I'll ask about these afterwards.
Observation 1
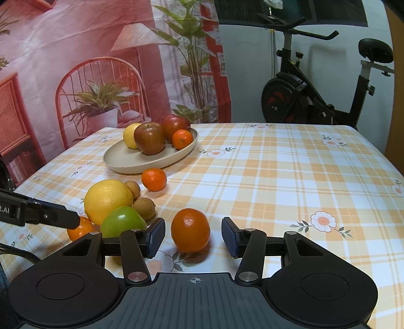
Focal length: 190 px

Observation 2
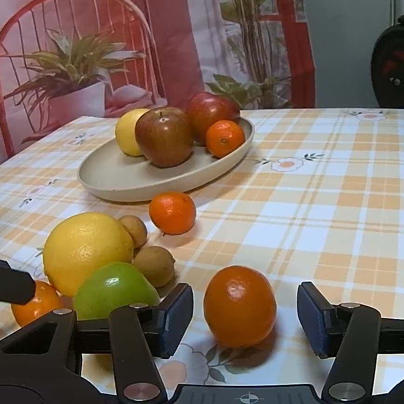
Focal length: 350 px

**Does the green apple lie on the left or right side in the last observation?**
Left

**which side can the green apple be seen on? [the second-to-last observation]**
Left

